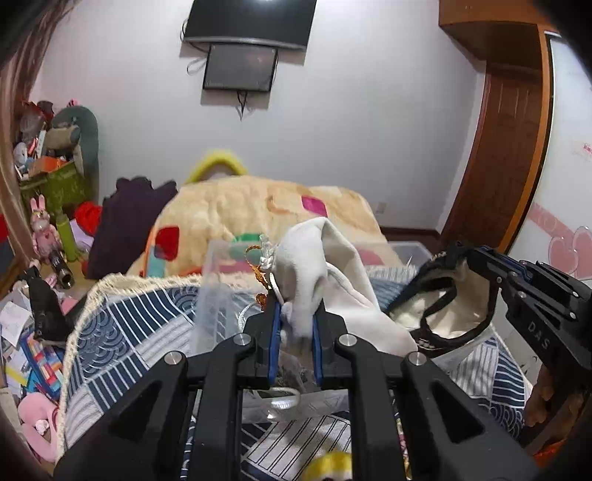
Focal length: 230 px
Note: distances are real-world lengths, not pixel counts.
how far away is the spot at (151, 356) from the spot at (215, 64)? 134.3 centimetres
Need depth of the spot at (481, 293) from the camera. 14.5 centimetres
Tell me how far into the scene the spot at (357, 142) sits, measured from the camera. 143.7 centimetres
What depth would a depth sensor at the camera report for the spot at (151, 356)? 16.5 centimetres
